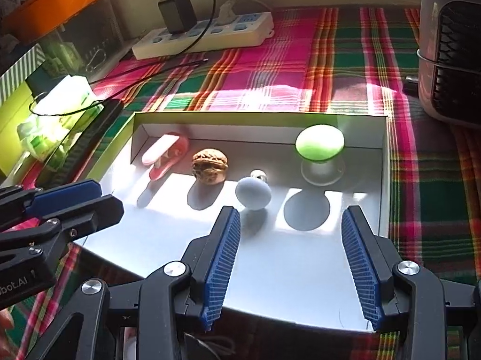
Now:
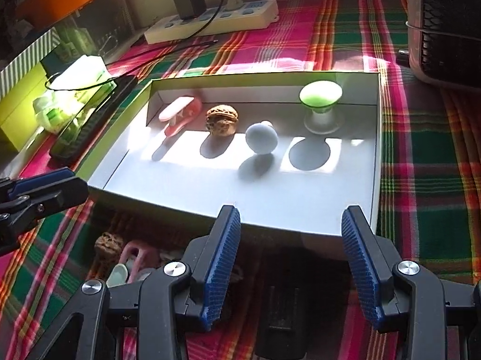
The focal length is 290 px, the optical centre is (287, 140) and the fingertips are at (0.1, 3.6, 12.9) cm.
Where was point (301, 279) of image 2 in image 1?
out of view
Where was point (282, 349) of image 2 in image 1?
out of view
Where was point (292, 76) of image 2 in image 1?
[287, 117]
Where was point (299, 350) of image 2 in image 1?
out of view
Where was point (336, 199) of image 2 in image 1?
[336, 266]
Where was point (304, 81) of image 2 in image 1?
[301, 123]
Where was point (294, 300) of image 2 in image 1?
out of view
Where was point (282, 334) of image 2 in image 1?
out of view
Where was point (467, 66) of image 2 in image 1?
out of view
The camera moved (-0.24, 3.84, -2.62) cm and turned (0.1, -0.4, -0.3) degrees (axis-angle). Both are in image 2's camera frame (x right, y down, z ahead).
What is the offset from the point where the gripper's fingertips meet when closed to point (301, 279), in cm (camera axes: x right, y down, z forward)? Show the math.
Match in image 1: out of view, so can't triangulate
Estimated depth ≈ 14.4 cm
Right of the camera ≈ 0.7 cm
Down from the camera ≈ 7.5 cm
From the fingertips = (right, down, depth) - fingertips = (0.7, 7.5, 14.4) - (0.1, 3.6, 12.9) = (0.6, 3.9, 1.5) cm
If I closed now, would that point be between the fingertips? no
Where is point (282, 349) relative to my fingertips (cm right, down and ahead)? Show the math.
Match in image 1: out of view, so can't triangulate
Estimated depth ≈ 11.2 cm
Right of the camera ≈ -0.3 cm
Down from the camera ≈ 10.0 cm
From the fingertips = (right, down, depth) - fingertips = (-0.3, 10.0, 11.2) - (0.1, 3.6, 12.9) = (-0.4, 6.4, -1.7) cm
If I closed now, would that point be between the fingertips? no
